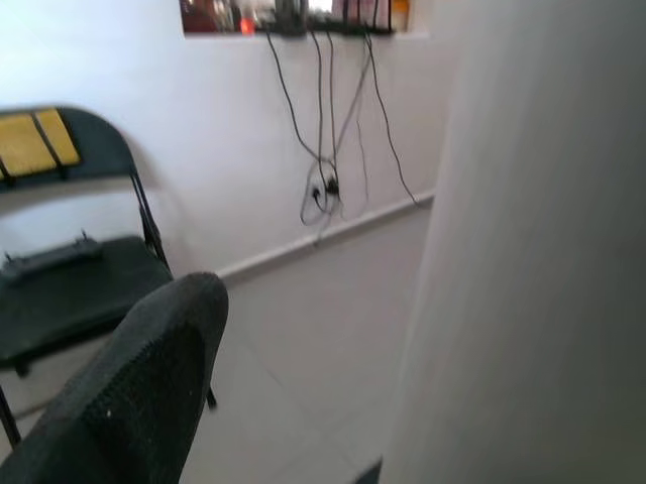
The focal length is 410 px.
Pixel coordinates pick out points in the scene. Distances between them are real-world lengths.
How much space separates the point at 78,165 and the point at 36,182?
8.9 cm

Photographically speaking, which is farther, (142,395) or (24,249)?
(24,249)

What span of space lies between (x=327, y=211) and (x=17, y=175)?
0.97m

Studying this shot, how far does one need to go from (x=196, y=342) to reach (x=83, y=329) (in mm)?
885

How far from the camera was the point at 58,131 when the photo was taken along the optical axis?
880 millimetres

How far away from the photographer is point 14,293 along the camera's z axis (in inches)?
33.07

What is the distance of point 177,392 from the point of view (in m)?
0.07

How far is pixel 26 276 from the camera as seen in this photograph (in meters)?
0.88

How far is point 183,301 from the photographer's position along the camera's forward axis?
0.08m

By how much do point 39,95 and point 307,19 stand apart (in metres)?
0.72

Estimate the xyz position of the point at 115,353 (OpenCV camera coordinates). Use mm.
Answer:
(-34, 19, 65)

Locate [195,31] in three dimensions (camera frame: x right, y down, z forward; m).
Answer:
(-0.328, -0.513, 1.022)

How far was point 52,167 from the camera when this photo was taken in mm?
892

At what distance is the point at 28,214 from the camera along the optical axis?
3.082ft

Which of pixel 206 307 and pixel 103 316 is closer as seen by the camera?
pixel 206 307

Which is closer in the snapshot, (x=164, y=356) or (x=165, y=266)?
(x=164, y=356)

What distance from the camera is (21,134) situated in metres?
0.85

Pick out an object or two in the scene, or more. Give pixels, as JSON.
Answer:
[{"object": "leg", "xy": [525, 253]}]
